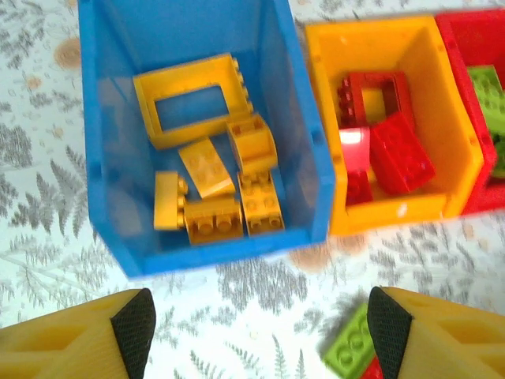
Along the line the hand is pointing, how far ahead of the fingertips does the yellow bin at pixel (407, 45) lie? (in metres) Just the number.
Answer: 0.252
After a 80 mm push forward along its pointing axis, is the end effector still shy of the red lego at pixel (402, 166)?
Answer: Yes.
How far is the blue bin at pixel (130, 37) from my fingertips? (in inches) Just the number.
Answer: 11.1
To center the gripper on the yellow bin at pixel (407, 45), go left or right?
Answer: right
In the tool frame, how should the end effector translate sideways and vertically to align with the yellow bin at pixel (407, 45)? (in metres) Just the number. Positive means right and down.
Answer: (0.142, -0.069)
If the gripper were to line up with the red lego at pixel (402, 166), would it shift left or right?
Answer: right
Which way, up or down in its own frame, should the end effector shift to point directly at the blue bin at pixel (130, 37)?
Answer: up
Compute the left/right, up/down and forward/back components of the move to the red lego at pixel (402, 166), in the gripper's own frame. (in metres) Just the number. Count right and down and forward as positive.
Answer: (0.127, 0.026, 0.181)
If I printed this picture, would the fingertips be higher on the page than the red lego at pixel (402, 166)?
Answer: No.
